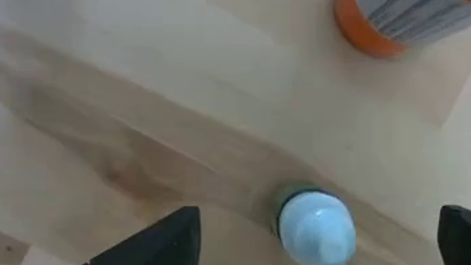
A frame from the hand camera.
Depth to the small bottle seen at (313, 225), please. 101 mm, roughly.
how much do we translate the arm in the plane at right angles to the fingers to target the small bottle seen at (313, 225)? Go 5 mm left and 6 mm up.
